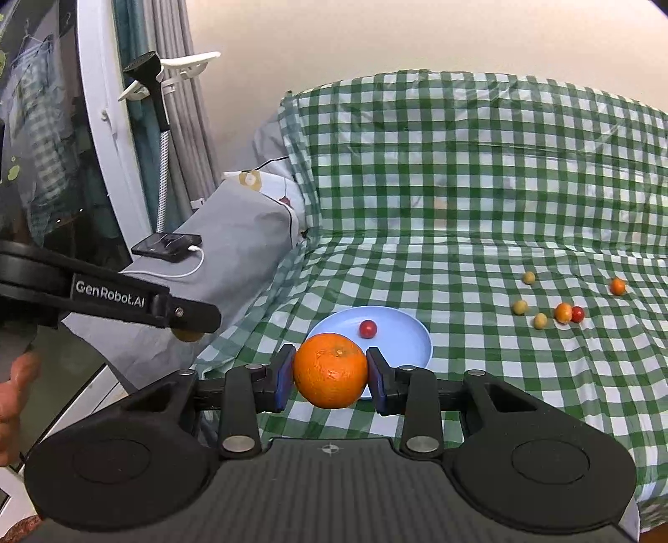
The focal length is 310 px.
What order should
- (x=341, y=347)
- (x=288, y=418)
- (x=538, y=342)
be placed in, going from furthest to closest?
(x=538, y=342) > (x=288, y=418) > (x=341, y=347)

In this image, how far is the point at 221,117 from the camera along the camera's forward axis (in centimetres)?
103.3

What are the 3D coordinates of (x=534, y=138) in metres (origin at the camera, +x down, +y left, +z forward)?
(-0.346, -0.498, 0.591)

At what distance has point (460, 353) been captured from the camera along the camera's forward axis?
450 mm

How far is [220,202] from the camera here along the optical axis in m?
0.657

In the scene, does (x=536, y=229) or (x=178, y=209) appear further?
(x=178, y=209)

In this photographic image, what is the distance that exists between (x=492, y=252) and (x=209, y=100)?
43.84 inches

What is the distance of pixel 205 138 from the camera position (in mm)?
1054

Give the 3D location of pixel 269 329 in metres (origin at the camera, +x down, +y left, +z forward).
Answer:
(0.086, 0.108, 0.530)

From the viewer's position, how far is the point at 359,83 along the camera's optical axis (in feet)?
2.317

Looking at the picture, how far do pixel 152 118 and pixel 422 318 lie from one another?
3.134 feet

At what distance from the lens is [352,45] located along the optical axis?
75.6 cm

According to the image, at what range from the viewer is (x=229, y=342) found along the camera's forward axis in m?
0.488

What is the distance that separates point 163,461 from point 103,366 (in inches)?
51.36

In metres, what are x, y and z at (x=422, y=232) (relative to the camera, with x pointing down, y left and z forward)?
(-0.121, -0.235, 0.780)

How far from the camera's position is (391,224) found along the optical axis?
0.804m

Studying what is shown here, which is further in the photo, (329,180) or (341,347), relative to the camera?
(329,180)

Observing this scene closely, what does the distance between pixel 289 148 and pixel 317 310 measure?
455 mm

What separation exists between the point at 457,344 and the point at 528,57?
32.59 inches

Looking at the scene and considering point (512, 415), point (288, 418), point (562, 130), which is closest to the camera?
point (512, 415)

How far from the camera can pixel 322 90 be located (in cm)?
74.3

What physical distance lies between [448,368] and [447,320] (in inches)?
4.40
